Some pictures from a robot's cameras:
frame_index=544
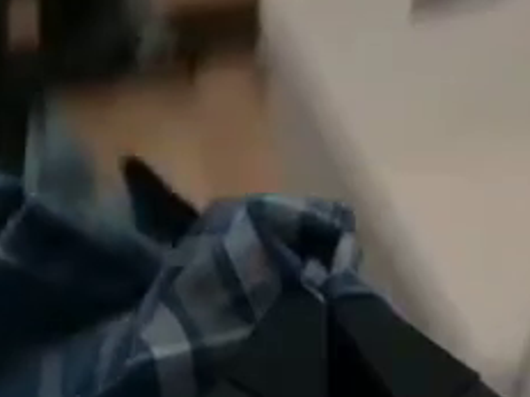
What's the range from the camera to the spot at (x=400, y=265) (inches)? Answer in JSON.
{"estimate_in": 12.6}

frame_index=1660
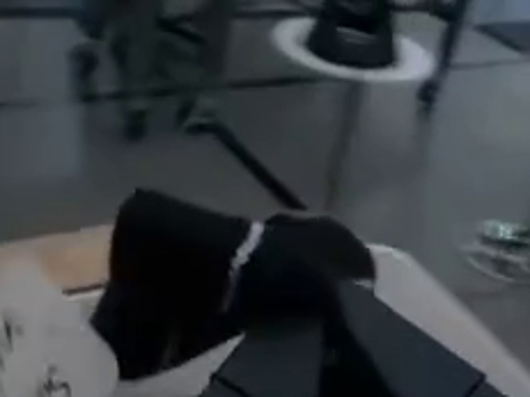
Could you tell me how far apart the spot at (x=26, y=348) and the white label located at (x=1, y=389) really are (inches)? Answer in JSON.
{"estimate_in": 1.0}

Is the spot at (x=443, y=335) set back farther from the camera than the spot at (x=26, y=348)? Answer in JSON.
{"estimate": true}

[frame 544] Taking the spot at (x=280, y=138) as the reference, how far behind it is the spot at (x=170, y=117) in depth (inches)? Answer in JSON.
{"estimate_in": 7.6}

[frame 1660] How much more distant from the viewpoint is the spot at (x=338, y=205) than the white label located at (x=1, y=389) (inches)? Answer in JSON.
{"estimate_in": 68.4}

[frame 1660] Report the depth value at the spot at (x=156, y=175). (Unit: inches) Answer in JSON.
{"estimate_in": 81.7}

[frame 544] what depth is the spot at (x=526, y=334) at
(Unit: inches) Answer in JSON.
{"estimate_in": 21.1}

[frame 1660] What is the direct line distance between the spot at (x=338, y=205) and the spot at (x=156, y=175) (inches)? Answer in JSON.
{"estimate_in": 20.1}

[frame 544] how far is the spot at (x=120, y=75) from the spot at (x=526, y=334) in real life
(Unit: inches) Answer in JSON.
{"estimate_in": 16.2}

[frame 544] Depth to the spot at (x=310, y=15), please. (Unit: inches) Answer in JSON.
{"estimate_in": 16.9}

